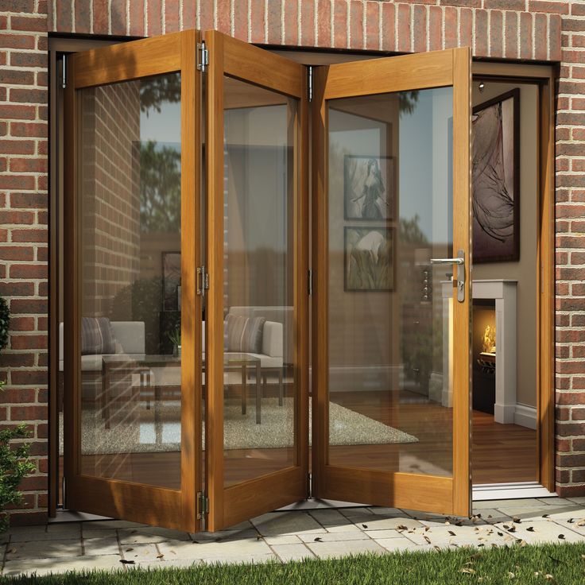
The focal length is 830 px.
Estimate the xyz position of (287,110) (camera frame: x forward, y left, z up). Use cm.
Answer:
(400, 3, 88)

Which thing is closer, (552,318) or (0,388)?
(0,388)

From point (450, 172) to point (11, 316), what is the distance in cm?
212

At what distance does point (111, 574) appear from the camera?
119 inches

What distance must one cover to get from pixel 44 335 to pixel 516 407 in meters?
4.32

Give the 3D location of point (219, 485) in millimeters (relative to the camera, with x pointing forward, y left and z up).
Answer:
(3598, 317, -840)

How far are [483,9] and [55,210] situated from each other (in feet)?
7.70

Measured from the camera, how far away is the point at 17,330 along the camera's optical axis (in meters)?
3.77

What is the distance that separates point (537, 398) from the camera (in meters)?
4.44

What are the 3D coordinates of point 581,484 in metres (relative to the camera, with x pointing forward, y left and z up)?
(4.32, -1.51, -1.00)

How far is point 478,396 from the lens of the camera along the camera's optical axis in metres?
7.46

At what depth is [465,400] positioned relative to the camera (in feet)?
12.4

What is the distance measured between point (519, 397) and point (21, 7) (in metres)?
4.87

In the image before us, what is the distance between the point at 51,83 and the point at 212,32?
873 mm

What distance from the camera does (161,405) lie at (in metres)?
3.66

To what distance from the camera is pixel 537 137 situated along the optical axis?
4.45m

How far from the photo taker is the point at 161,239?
3.65m

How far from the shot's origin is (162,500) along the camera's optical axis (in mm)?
3635

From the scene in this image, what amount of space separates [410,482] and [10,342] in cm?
197

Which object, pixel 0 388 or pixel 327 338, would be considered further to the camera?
pixel 327 338
